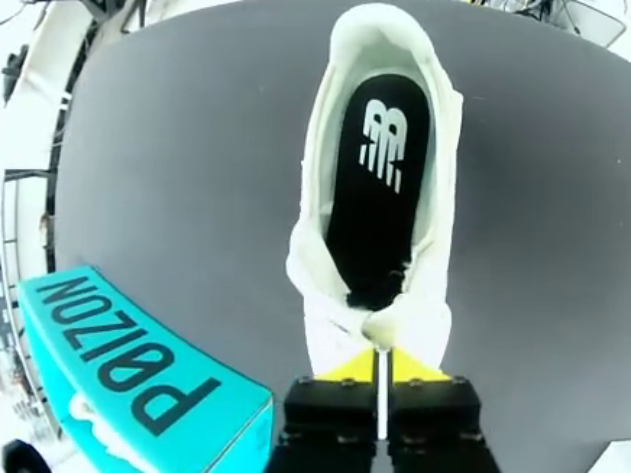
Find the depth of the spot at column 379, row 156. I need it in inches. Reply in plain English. The spot at column 379, row 156 appears at a camera distance of 7.1 inches.
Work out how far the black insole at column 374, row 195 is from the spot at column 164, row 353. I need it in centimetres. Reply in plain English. Going straight from the black insole at column 374, row 195 to the spot at column 164, row 353 covers 28.5 centimetres.
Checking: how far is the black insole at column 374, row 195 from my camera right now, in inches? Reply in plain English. Along the camera's viewing axis, the black insole at column 374, row 195 is 7.3 inches out.
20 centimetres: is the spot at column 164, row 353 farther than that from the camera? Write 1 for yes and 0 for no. 1
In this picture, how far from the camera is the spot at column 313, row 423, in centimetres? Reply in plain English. The spot at column 313, row 423 has a depth from the camera of 7.1 centimetres.
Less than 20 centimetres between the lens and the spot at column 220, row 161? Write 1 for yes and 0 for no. 0
